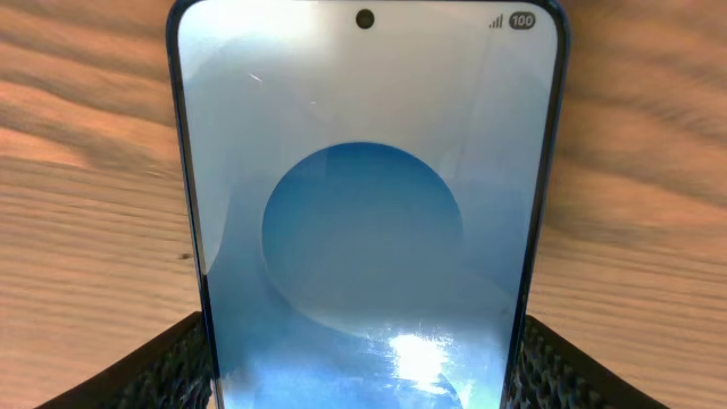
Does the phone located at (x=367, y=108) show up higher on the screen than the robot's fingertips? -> Yes.
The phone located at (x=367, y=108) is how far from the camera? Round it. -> ~7 cm.
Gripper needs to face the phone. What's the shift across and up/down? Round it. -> Right 0 cm, up 6 cm.
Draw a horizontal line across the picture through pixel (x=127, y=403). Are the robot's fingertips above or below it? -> Above.
